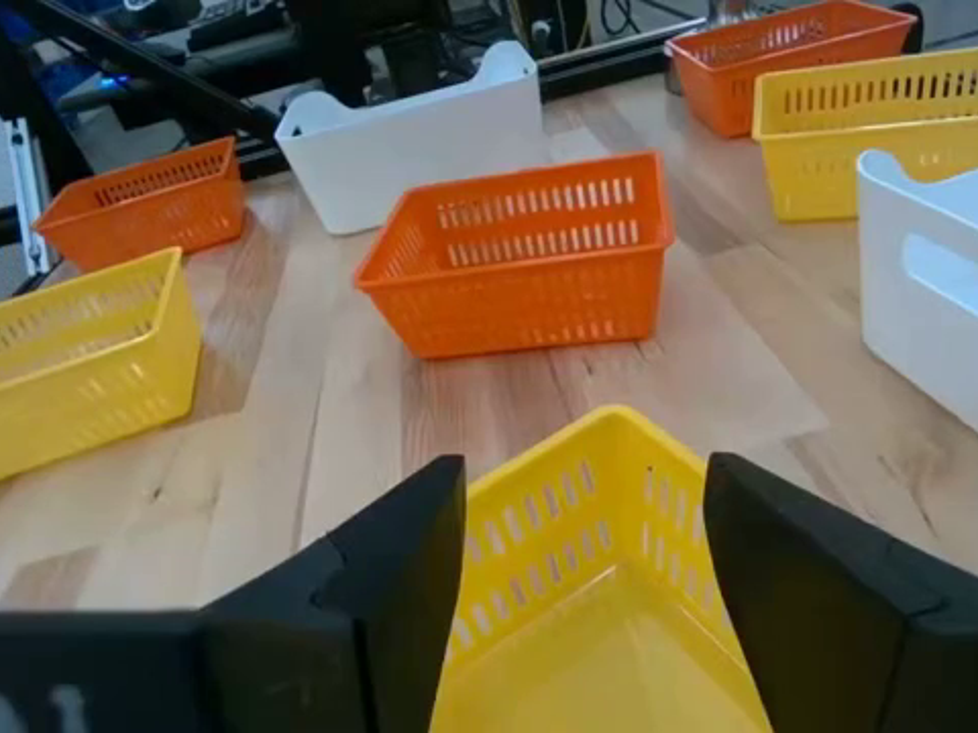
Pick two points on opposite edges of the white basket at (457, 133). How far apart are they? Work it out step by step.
Physical span ≈ 18.0 cm
Opposite edges: (295, 172), (538, 108)
Span in the image = √((538 − 295)² + (172 − 108)²) = 251 px
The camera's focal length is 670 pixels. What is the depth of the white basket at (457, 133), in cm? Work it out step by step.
Distance = focal length × physical span / span in the image = 670 × 18.0 / 251 = 48.0 cm
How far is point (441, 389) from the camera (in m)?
0.34
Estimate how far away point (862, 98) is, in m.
0.45
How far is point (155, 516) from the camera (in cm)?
30.3
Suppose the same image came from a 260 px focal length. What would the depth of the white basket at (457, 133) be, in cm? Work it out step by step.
Distance = focal length × physical span / span in the image = 260 × 18.0 / 251 = 18.6 cm
